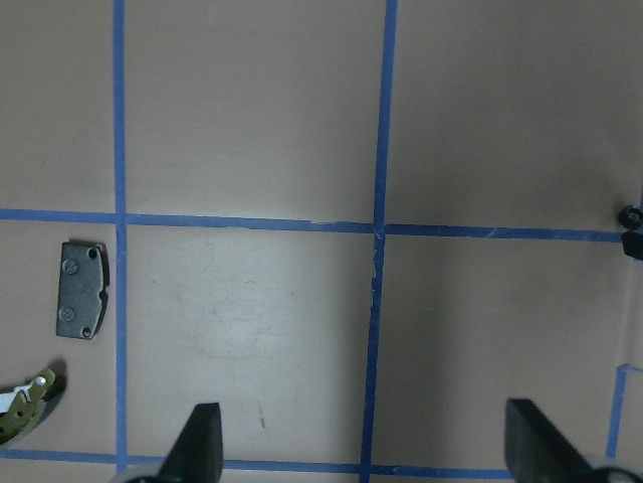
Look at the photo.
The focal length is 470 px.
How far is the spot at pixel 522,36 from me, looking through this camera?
Approx. 409 millimeters.
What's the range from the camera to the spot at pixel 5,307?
Approx. 444 millimeters.
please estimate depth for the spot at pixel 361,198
Approx. 428 millimeters.
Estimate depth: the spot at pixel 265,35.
Approx. 411 millimeters.
